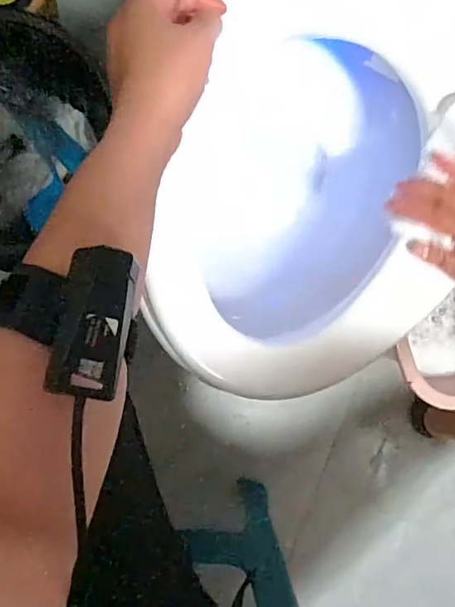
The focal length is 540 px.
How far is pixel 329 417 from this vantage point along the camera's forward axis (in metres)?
0.97

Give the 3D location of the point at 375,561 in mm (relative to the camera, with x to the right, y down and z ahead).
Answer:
(270, 471, 1027)

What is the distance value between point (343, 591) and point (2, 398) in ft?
3.12

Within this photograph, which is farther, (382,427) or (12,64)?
(382,427)

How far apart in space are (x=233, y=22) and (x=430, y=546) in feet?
3.03

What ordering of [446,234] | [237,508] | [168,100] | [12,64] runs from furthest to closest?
1. [237,508]
2. [12,64]
3. [446,234]
4. [168,100]

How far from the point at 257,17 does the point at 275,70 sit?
118 mm

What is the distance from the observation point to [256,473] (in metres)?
0.97

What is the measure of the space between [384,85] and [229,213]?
247 mm

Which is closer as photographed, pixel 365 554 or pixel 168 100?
pixel 168 100

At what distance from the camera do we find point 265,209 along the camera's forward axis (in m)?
0.69

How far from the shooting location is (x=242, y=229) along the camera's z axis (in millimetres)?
682

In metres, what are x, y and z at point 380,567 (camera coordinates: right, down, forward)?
(0.278, 0.480, 1.025)

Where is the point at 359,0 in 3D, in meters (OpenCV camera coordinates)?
(0.130, -0.299, 0.522)

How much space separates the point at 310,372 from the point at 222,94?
0.35 m

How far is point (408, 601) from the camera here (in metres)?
1.01

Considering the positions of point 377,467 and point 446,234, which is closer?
point 446,234

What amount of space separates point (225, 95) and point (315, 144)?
0.13 m

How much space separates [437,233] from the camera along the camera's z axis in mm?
506

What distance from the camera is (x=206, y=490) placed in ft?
3.09

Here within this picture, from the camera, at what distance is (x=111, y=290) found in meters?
0.25

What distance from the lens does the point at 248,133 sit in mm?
669

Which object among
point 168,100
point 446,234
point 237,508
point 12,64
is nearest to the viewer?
point 168,100
